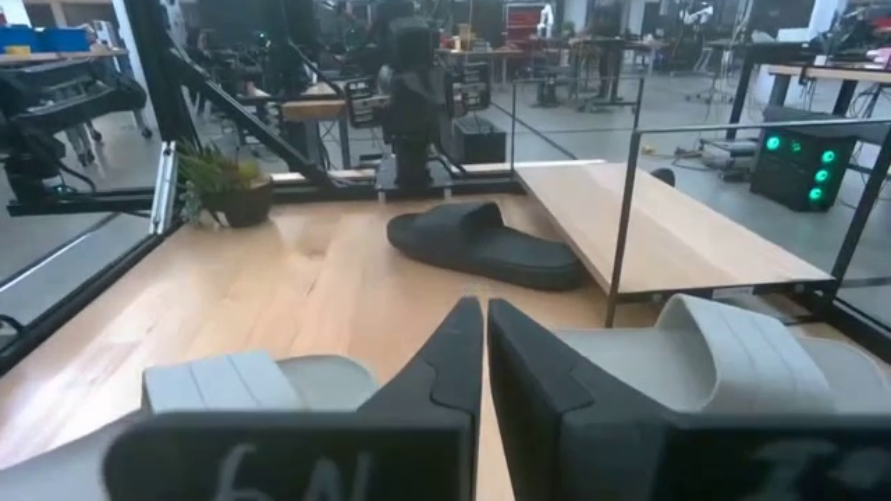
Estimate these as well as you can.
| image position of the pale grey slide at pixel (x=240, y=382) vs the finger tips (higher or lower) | Lower. |
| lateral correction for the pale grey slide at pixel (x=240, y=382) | Left. |
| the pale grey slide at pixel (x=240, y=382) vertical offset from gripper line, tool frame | Down: 4.5 inches. |
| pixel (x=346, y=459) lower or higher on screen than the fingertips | Lower. |
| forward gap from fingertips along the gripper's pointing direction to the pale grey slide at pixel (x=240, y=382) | 5.0 inches. |
